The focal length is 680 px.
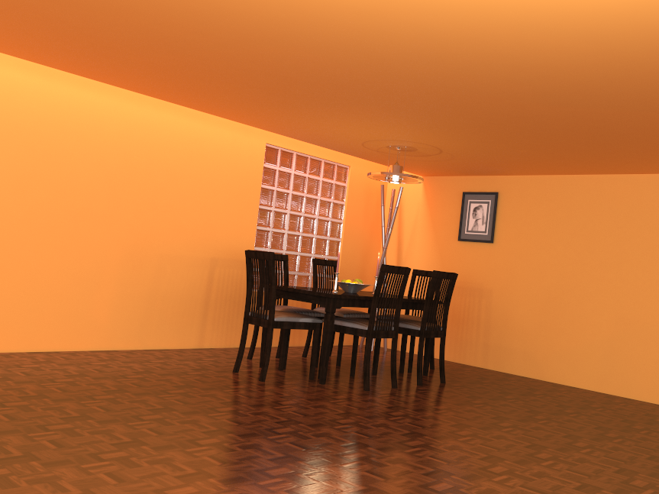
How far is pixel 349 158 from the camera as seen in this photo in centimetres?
644

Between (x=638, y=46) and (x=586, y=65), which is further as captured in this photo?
(x=586, y=65)

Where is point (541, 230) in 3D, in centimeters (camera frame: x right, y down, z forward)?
(179, -14, 572)

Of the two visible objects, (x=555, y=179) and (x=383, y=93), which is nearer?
(x=383, y=93)

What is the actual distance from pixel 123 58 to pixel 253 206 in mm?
2226

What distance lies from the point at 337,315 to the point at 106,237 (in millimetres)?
1785

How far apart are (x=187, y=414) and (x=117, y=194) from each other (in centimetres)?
210

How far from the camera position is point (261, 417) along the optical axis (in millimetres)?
3245

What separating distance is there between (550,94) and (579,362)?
2.81m

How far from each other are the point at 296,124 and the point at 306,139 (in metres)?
0.55

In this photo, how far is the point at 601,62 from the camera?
279 centimetres

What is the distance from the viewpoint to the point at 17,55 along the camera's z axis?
146 inches

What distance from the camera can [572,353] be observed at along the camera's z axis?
5.44 m

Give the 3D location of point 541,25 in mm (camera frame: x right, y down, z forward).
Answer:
(774, -810, 2471)

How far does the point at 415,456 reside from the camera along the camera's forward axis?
2.85 meters

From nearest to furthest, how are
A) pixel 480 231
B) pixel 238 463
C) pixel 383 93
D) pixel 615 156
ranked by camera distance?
pixel 238 463, pixel 383 93, pixel 615 156, pixel 480 231

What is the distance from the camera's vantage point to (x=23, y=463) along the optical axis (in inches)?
88.4

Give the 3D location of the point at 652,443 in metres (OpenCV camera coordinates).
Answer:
(1.71, 1.05, 3.59)

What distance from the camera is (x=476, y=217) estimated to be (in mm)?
6137

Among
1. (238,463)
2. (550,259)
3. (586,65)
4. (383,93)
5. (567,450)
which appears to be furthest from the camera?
(550,259)

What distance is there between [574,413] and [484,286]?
1.93 meters

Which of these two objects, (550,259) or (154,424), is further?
(550,259)

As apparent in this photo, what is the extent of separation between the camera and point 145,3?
2.69 metres
